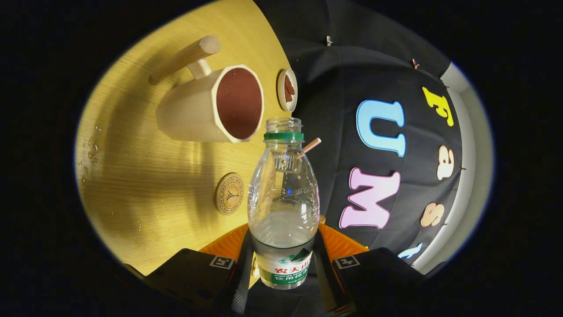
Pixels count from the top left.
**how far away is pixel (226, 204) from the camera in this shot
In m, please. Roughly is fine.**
About 0.24 m.

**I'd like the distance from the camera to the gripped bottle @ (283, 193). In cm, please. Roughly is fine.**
Somewhere near 10 cm.

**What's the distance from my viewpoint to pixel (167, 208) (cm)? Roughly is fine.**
Depth: 13 cm.

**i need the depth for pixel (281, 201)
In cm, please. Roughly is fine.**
I'd estimate 10 cm.

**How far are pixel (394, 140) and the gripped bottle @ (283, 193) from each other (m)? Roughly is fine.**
That's roughly 0.77 m.

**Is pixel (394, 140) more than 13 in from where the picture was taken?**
yep

